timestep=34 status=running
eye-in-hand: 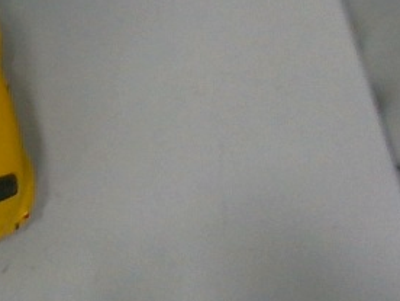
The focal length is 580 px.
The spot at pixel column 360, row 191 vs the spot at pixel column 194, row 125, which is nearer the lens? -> spot at pixel column 194, row 125
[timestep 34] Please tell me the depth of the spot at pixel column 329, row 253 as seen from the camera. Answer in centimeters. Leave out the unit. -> 34.3
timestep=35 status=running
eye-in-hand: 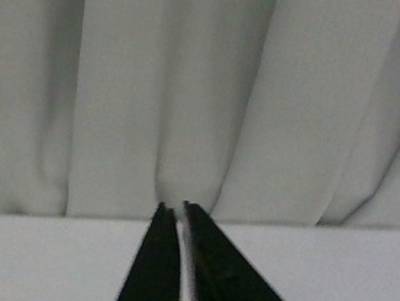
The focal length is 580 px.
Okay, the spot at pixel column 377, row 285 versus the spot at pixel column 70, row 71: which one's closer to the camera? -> spot at pixel column 70, row 71
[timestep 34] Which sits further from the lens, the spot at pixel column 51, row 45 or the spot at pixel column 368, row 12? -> spot at pixel column 368, row 12
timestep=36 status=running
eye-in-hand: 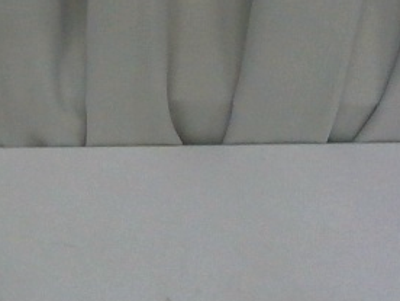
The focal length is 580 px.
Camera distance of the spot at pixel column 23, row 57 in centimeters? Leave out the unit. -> 45.6
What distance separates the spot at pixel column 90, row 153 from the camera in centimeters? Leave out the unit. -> 53.4
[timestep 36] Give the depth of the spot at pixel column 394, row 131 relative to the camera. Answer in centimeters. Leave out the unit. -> 57.5
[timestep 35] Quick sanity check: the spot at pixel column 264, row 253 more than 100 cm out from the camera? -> No.
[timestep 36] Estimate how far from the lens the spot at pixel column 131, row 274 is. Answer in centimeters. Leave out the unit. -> 43.0
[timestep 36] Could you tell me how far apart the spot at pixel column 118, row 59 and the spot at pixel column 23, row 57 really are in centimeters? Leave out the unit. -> 7.8
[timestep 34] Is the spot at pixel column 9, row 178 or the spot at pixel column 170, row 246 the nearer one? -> spot at pixel column 9, row 178
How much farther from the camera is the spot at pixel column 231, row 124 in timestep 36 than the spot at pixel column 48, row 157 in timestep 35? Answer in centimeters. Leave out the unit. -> 8.0
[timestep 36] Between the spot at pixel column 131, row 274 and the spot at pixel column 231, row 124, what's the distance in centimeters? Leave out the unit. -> 17.7
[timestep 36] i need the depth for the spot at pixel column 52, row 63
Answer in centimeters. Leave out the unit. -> 46.7
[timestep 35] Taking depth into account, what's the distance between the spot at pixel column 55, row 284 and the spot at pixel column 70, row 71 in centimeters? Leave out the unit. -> 17.2
